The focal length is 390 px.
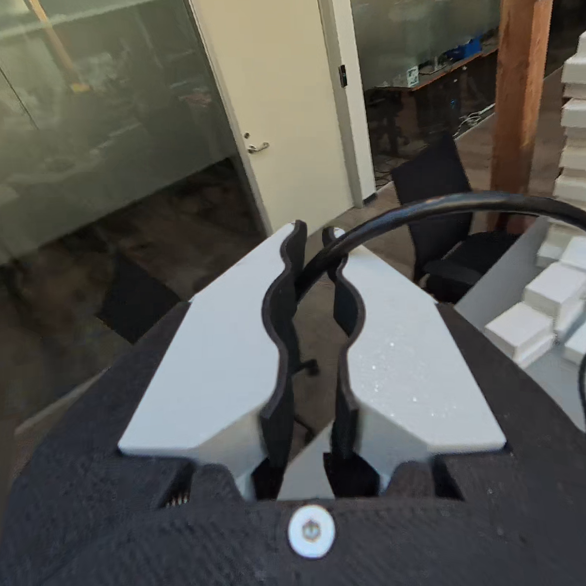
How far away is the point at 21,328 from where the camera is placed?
9.854 feet

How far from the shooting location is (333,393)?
2.083 meters

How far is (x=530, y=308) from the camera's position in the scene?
113.4cm

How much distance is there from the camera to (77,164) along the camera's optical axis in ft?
6.679

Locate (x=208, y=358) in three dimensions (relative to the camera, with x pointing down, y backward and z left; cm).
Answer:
(1.3, -8.3, 1.7)

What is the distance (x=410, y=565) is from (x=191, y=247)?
2911 millimetres

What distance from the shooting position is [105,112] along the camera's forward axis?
201.3 cm

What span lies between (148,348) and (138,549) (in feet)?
0.133

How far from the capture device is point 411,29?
301.4 centimetres

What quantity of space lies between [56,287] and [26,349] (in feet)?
1.544

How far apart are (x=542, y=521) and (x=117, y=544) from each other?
5.7 cm

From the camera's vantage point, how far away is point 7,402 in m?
2.665

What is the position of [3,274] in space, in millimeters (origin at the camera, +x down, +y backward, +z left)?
(-164, -2993, 2089)

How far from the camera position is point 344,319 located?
103mm

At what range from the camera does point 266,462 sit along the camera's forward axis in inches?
42.51

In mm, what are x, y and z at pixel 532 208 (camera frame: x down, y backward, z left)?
(-28, -121, -79)
